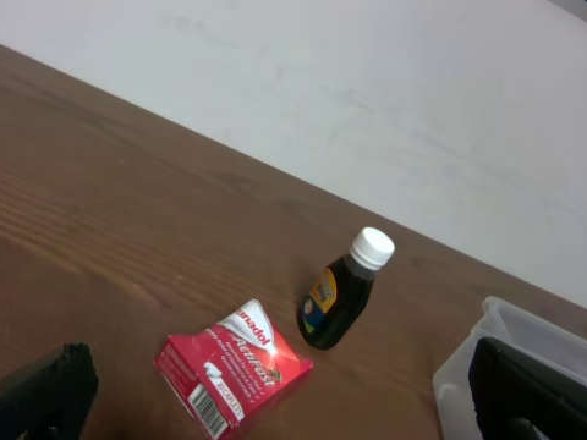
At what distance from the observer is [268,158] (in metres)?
0.610

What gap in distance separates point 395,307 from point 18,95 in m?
0.514

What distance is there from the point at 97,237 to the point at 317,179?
0.362 meters

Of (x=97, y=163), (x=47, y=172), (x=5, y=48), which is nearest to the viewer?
(x=47, y=172)

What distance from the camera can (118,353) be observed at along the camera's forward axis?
0.856 ft

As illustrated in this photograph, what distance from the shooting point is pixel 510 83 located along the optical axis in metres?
0.543

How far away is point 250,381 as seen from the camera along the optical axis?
24.9 cm

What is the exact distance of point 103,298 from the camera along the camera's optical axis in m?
0.290

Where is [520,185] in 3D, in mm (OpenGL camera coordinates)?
(340, 52, -612)

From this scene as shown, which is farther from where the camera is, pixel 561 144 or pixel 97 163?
pixel 561 144

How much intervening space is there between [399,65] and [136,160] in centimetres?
36.2

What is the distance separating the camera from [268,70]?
54.7 centimetres

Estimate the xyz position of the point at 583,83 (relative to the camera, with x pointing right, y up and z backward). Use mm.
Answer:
(382, 180, -539)

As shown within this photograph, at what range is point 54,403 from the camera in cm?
7.7

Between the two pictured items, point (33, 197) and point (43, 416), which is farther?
point (33, 197)

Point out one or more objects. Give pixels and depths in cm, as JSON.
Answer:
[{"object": "red box", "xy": [235, 368], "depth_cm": 25.1}, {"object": "bottle", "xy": [343, 293], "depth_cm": 32.2}]

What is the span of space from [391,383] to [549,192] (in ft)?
1.434

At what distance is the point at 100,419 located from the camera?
0.224 meters
